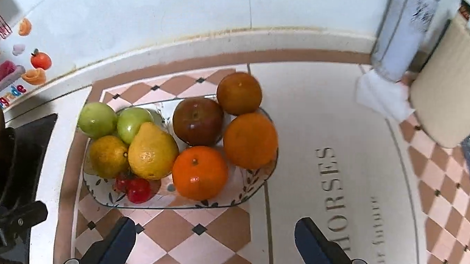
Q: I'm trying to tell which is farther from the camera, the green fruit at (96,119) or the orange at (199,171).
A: green fruit
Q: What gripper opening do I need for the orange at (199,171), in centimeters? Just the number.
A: 5.9
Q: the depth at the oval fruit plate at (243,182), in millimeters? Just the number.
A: 254
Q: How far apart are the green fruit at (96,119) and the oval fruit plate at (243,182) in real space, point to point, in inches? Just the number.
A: 8.4
